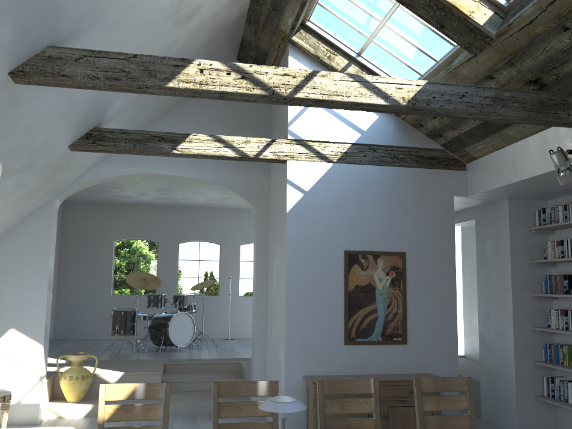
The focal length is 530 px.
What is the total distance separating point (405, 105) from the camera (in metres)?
4.23

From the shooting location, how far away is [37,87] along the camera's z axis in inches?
163

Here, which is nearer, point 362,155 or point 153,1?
point 153,1

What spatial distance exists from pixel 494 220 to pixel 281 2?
12.2ft

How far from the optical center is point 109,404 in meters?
6.77

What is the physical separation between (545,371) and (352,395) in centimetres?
253

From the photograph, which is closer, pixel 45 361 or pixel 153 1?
pixel 153 1

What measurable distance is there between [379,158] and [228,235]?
6540mm

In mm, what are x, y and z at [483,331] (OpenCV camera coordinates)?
(2574, 1519, 6896)

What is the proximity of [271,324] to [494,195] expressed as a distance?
123 inches

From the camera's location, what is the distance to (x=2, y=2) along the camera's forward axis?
10.0ft

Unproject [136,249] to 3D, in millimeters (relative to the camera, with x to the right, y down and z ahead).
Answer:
(-3333, 785, 11909)

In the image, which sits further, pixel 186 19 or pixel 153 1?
pixel 186 19

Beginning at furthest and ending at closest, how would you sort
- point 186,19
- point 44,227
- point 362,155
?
point 44,227 → point 362,155 → point 186,19

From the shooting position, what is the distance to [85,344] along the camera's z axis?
10.3 m

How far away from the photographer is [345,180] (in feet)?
20.1

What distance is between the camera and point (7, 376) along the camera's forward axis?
6358 millimetres

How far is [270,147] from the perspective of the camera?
6032 mm

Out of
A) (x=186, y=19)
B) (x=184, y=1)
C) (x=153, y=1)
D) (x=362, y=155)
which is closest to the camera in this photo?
(x=153, y=1)

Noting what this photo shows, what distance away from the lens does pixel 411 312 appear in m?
6.08

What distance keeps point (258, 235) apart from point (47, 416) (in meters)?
3.46

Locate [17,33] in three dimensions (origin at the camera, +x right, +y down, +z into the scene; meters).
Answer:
(-1.70, -1.15, 3.41)

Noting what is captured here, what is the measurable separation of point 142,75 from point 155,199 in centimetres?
748
